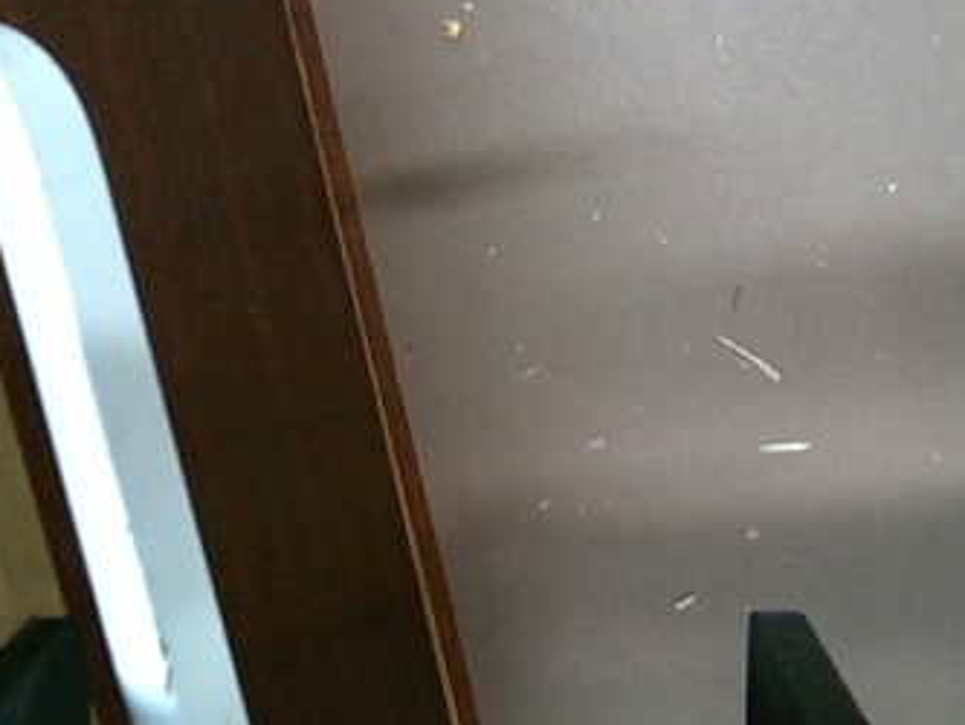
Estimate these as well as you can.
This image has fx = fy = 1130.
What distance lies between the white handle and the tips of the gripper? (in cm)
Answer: I'd put it at 9.5 centimeters.
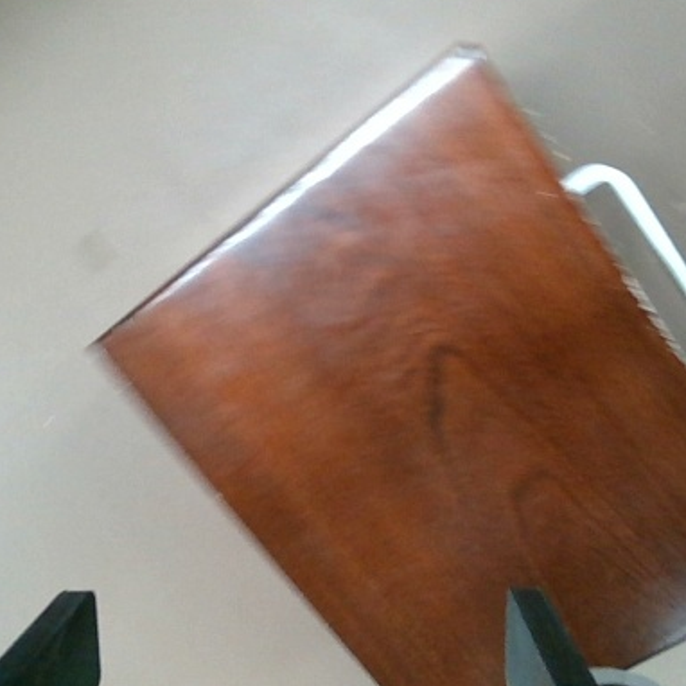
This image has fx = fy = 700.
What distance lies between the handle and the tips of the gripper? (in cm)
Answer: I'd put it at 30.1 centimeters.
